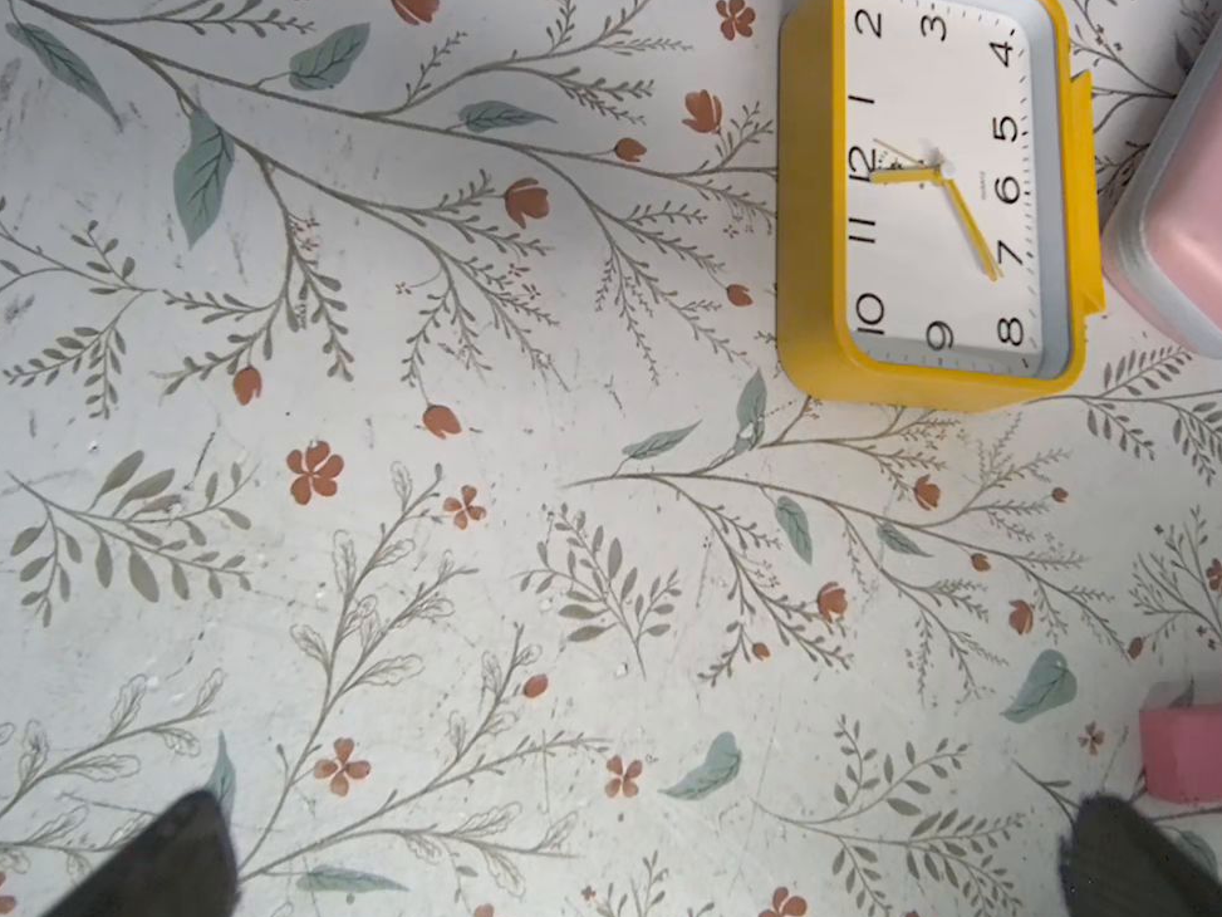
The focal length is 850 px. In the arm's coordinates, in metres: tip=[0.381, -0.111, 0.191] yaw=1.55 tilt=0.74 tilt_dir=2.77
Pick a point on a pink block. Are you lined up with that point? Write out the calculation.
Pink block: pixel (1218, 754)
Spot straight below the gripper: (487, 668)
Offset right in the image ≈ 0.260 m
Offset up in the image ≈ -0.035 m
Image right, in the arm's axes = (cos(yaw), sin(yaw)) = (cos(1.55), sin(1.55)) = (0.021, 1.000)
Image up, in the arm's axes = (-sin(yaw), cos(yaw)) = (-1.000, 0.021)
Move = offset right * image right + offset up * image up = 0.260 * (0.021, 1.000) + (-0.035) * (-1.000, 0.021) = (0.040, 0.259) m
Target = tip + move = (0.381, -0.111) + (0.040, 0.259) = (0.421, 0.148) m
Length of the move = sqrt(0.040^2 + 0.259^2) = 0.262 m
Lined up (within 0.02 m)? 0.262 >= 0.02, so no
